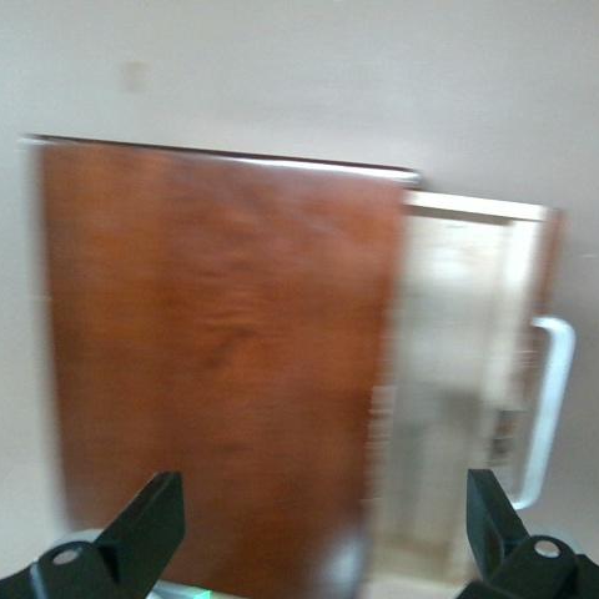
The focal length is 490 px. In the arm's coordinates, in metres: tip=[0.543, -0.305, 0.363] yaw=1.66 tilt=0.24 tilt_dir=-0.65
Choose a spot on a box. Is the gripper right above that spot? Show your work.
Box: at (216, 350)
Where the gripper would land: (380, 337)
Error right in the picture ≈ -0.115 m
Error up in the picture ≈ -0.014 m
Picture right, in the arm's axes = (cos(yaw), sin(yaw)) = (cos(1.66), sin(1.66)) = (-0.089, 0.996)
Picture up, in the arm's axes = (-sin(yaw), cos(yaw)) = (-0.996, -0.089)
Move = error right × picture right + error up × picture up = -0.115 × (-0.089, 0.996) + (-0.014) × (-0.996, -0.089) = (0.024, -0.113) m
New position = tip + move = (0.543, -0.305) + (0.024, -0.113) = (0.567, -0.418) m
Distance to move = √(0.024² + (-0.113)²) = 0.116 m
Lined up (within 0.02 m)? 0.116 ≥ 0.02, so no
